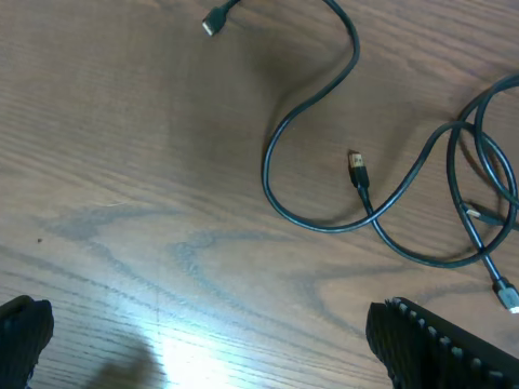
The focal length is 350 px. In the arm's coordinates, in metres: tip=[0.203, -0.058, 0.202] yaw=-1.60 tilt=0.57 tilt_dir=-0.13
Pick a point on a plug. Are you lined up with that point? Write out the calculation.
Plug: pixel (507, 293)
Going straight down, the gripper lands at: (195, 260)
Error right in the image ≈ 0.281 m
Error up in the image ≈ -0.027 m
Image right, in the arm's axes = (cos(yaw), sin(yaw)) = (cos(-1.60), sin(-1.60)) = (-0.029, -1.000)
Image up, in the arm's axes = (-sin(yaw), cos(yaw)) = (1.000, -0.029)
Move = error right * image right + error up * image up = 0.281 * (-0.029, -1.000) + (-0.027) * (1.000, -0.029) = (-0.035, -0.280) m
New position = tip + move = (0.203, -0.058) + (-0.035, -0.280) = (0.168, -0.338) m
Distance to move = sqrt((-0.035)^2 + (-0.280)^2) = 0.282 m
Lined up (within 0.02 m)? 0.282 >= 0.02, so no
